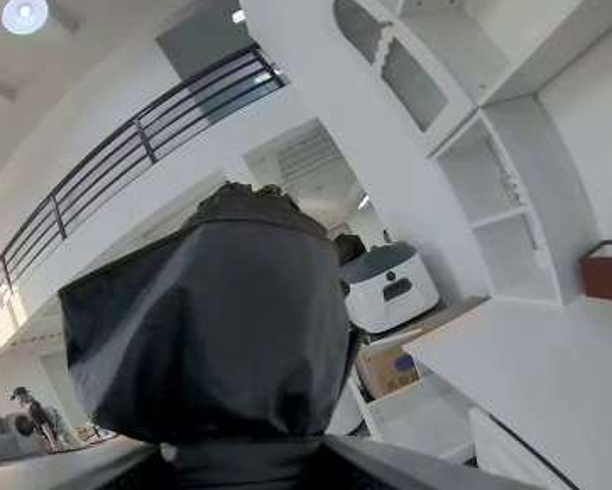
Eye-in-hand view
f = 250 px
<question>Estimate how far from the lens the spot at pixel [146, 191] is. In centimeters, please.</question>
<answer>223.8cm</answer>
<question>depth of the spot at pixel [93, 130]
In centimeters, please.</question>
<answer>257.9cm</answer>
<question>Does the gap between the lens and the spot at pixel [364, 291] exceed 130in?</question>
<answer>no</answer>
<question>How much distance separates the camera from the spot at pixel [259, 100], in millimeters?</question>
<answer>2390mm</answer>
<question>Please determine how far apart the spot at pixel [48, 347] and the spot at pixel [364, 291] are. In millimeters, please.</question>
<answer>5756mm</answer>
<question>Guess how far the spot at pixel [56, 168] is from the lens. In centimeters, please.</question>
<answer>250.1cm</answer>
